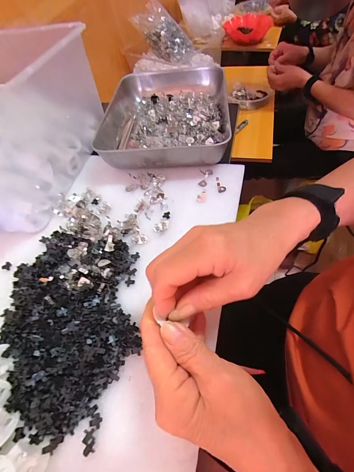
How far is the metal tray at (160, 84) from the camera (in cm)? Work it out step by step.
Endpoints: (97, 131), (231, 131)
Actual span ≈ 22.8 cm
Span in pixels = 231 - 97 = 134 px
Focal length ≈ 240 px
Depth = focal length × actual span / span in pixels = 240 × 22.8 / 134 = 40.8 cm
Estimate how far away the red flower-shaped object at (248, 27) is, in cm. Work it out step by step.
Endpoints: (223, 29), (273, 22)
Actual span ≈ 26.0 cm
Span in pixels = √((273 - 223)² + (29 - 22)²) = 50 px
Depth = focal length × actual span / span in pixels = 240 × 26.0 / 50 = 124.8 cm
